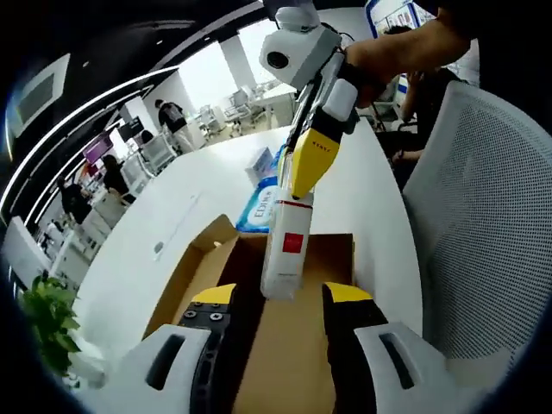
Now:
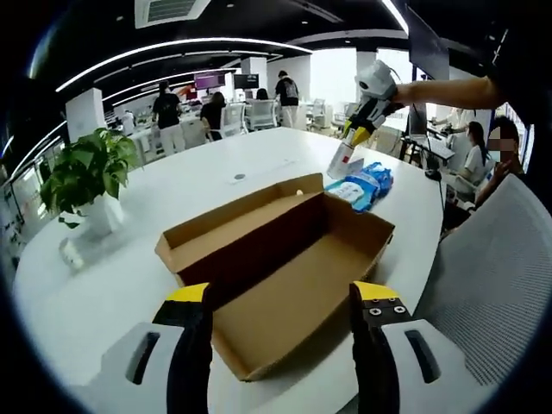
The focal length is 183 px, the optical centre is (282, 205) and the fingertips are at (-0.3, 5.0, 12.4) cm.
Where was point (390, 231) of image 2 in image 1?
[350, 241]
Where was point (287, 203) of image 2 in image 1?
[215, 261]
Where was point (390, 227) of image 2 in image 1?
[348, 237]
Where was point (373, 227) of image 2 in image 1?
[332, 243]
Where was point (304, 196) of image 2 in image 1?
[224, 246]
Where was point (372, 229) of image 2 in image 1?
[332, 247]
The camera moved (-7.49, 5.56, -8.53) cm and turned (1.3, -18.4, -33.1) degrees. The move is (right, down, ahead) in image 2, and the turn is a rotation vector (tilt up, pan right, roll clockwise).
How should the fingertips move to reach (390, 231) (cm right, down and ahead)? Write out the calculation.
In image 1: (350, 241)
Lens distortion: noticeable, but triangulation still works here
Corrected for the turn = (350, 241) rotated by (-1.3, 18.4, 33.1) degrees = (385, 307)
Parallax in y = 307 - 231 = 76 px
Pixels from centre = 307 - 205 = 102 px
Depth = (focal length · move down - pixels from centre · move ahead) / parallax = (183 · 5.56 - 102 · (-8.53)) / 76 = (1017.48 - (-870.06)) / 76 = 1887.54 / 76 = 24.8 cm
Right of the camera ≈ 16.8 cm
Down from the camera ≈ 4.2 cm
From the fingertips = (right, down, depth) - fingertips = (16.8, 4.2, 24.8) - (-0.3, 5.0, 12.4) = (17.1, -0.8, 12.4) cm
Between the fingers? no
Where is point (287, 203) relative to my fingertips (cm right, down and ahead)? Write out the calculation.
In image 1: (215, 261)
Lens distortion: too large to triangulate
Depth by eye ≈ 35.9 cm
Right of the camera = (x - centre x) · depth / focal length = (287 - 282) · 35.9 / 183 = 1.0 cm
Down from the camera = (y - centre y) · depth / focal length = (203 - 205) · 35.9 / 183 = -0.4 cm
From the fingertips = (right, down, depth) - fingertips = (1.0, -0.4, 35.9) - (-0.3, 5.0, 12.4) = (1.3, -5.4, 23.5) cm
Between the fingers? no
